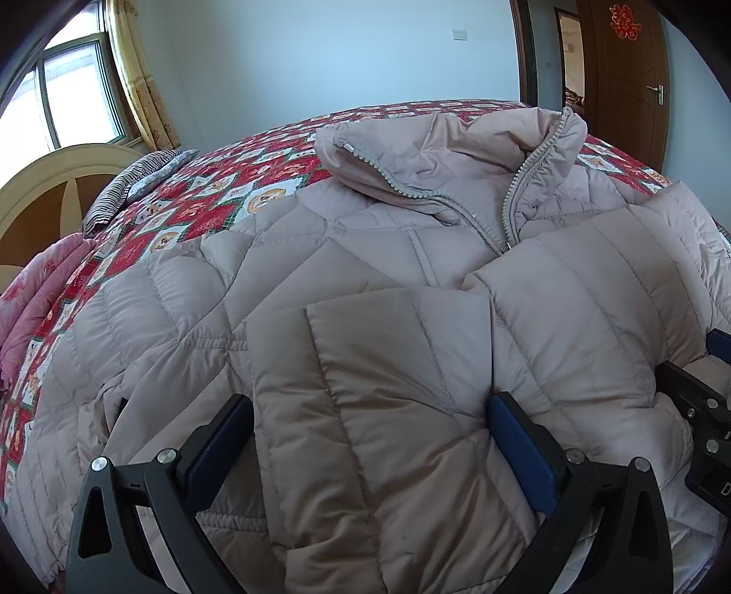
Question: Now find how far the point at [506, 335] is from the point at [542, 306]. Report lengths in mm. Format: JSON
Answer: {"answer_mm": 21}

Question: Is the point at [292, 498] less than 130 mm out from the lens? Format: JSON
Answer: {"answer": true}

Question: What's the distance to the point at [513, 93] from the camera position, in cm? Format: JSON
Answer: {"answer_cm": 138.2}

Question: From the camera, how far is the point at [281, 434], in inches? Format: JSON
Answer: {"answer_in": 3.3}

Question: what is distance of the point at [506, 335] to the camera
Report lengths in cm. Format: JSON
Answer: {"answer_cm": 10.8}

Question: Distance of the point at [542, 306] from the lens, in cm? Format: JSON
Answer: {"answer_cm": 10.5}

